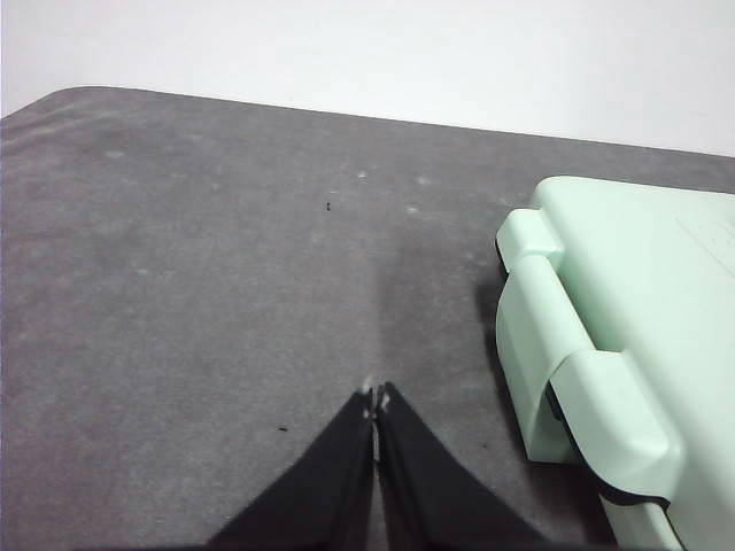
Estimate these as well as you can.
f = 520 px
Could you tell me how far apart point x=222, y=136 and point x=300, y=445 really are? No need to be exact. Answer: 16 inches
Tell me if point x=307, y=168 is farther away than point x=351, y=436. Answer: Yes
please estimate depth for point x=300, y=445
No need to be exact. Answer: 10 inches
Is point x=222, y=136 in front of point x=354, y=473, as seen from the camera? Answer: No
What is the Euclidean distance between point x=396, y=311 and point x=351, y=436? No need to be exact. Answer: 10 inches
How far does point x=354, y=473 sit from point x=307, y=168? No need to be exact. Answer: 18 inches
